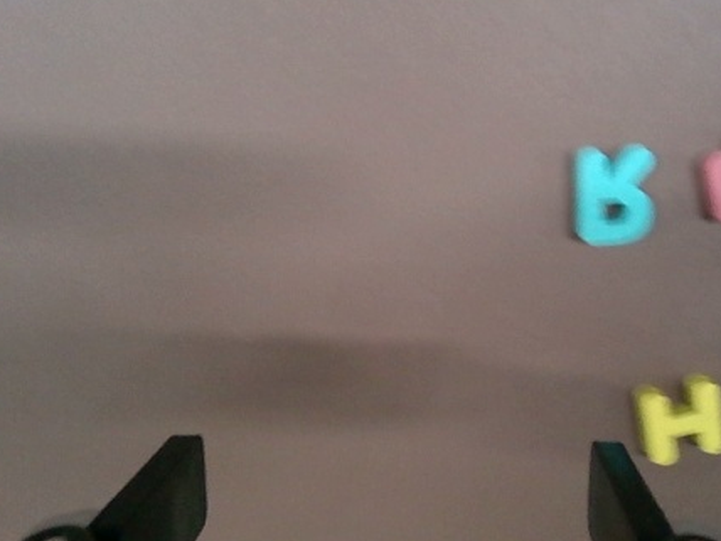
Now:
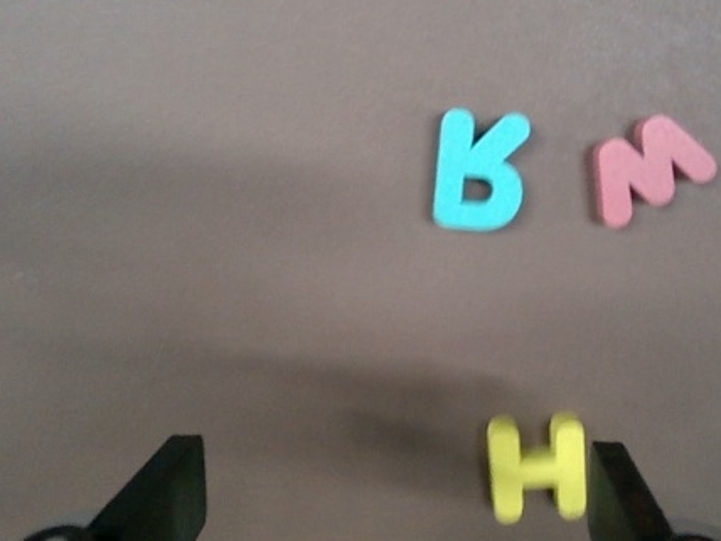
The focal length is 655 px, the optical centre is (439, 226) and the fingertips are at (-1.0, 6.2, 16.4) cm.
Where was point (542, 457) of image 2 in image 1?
[683, 410]
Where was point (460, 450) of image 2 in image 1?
[614, 413]
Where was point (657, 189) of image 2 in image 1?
out of view
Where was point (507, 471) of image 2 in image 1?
[655, 423]
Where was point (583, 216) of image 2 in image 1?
[697, 216]
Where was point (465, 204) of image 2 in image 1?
[608, 224]
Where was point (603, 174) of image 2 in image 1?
[713, 181]
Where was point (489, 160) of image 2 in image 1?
[622, 187]
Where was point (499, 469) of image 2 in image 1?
[648, 422]
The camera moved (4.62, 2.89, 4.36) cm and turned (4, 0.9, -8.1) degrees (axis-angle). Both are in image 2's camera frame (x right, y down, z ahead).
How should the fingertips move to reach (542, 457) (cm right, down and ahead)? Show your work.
Same point in image 1: (683, 410)
Lens distortion: small
Corrected for the turn = (683, 410) rotated by (-4, -0.9, 8.1) degrees = (645, 492)
Disparity in x = 645 − 542 = 103 px
Pixels from centre = 645 − 439 = 206 px
Depth = (focal length × move right − pixels from centre × move ahead) / disparity = (655 × 4.62 − 206 × 4.36) / 103 = (3026.1 − 898.16) / 103 = 2127.94 / 103 = 20.7 cm
Right of the camera = (x − centre x) × depth / focal length = (542 − 439) × 20.7 / 655 = 3.3 cm
Down from the camera = (y − centre y) × depth / focal length = (457 − 226) × 20.7 / 655 = 7.3 cm
Offset = (right, down, depth) − fingertips = (3.3, 7.3, 20.7) − (-1.0, 6.2, 16.4) = (4.3, 1.1, 4.3) cm
Would the fingertips close on that exact spot? no
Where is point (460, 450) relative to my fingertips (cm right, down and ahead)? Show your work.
Same point in image 1: (614, 413)
Lens distortion: small
Corrected for the turn = (614, 413) rotated by (-4, -0.9, 8.1) degrees = (575, 485)
Disparity in x = 575 − 460 = 115 px
Pixels from centre = 575 − 439 = 136 px
Depth = (focal length × move right − pixels from centre × move ahead) / disparity = (655 × 4.62 − 136 × 4.36) / 115 = (3026.1 − 592.96) / 115 = 2433.14 / 115 = 21.2 cm
Right of the camera = (x − centre x) × depth / focal length = (460 − 439) × 21.2 / 655 = 0.7 cm
Down from the camera = (y − centre y) × depth / focal length = (450 − 226) × 21.2 / 655 = 7.3 cm
Offset = (right, down, depth) − fingertips = (0.7, 7.3, 21.2) − (-1.0, 6.2, 16.4) = (1.7, 1.1, 4.8) cm
Would the fingertips close on that exact spot? no
